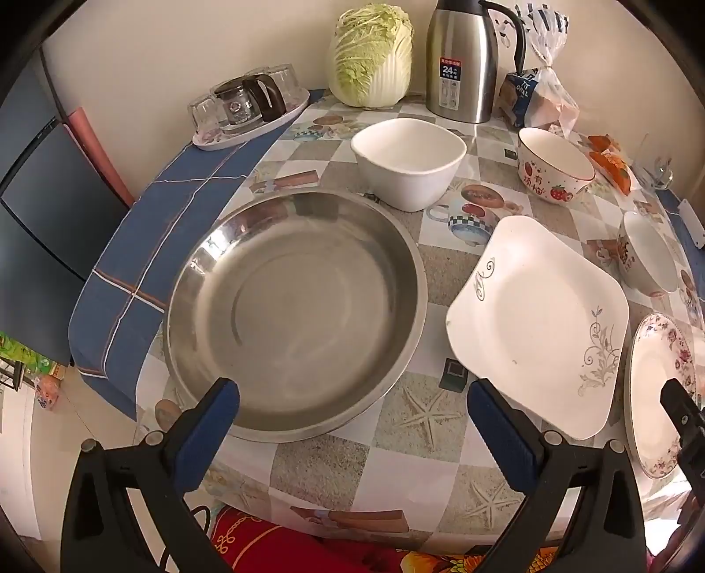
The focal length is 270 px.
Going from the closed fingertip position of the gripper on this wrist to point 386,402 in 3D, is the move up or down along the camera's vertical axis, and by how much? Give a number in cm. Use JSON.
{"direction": "down", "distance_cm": 3.8}

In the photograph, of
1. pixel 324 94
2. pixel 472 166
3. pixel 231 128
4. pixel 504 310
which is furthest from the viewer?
pixel 324 94

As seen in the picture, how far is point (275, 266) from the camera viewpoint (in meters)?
0.256

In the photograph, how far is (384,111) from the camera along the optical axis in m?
0.393

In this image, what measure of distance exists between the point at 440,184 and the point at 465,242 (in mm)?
62

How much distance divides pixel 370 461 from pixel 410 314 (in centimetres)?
11.1

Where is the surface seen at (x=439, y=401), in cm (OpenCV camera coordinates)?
(6.5, 7.2, 18.2)

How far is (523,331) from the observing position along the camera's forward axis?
19.0 cm

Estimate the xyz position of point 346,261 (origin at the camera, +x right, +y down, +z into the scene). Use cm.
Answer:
(-0.4, -3.8, 24.8)

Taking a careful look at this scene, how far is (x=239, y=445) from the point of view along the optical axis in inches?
7.11

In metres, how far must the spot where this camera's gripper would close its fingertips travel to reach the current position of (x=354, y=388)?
0.066

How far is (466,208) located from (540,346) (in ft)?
0.539

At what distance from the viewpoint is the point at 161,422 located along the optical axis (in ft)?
0.637

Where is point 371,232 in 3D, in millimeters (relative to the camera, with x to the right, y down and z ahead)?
(19, -65, 243)

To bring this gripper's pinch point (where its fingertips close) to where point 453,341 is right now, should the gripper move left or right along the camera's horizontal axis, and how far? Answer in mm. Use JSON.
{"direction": "right", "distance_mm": 68}

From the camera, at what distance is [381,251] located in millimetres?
237

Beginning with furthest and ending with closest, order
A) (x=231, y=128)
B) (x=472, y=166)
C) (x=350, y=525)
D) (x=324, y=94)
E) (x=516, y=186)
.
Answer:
1. (x=324, y=94)
2. (x=231, y=128)
3. (x=472, y=166)
4. (x=516, y=186)
5. (x=350, y=525)

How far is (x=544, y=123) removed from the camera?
0.283m

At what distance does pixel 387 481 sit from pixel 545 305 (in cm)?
19.6

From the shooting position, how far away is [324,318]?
224 millimetres

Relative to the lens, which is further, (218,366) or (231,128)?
(231,128)

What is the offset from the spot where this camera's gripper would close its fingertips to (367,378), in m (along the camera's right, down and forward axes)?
(0.012, 0.020, 0.061)

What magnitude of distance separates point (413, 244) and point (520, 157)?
209 millimetres

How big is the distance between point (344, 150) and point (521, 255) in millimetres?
269

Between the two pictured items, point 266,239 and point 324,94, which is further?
point 324,94

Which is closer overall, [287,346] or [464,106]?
[287,346]

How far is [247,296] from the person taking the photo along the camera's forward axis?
24.4 cm
